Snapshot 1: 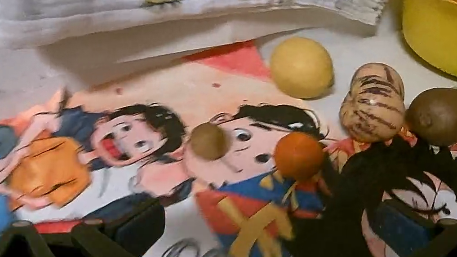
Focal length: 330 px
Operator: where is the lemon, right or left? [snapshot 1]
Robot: right
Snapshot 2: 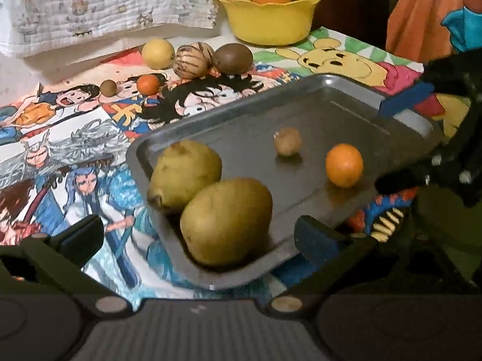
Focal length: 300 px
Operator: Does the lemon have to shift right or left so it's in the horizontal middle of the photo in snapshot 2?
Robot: right
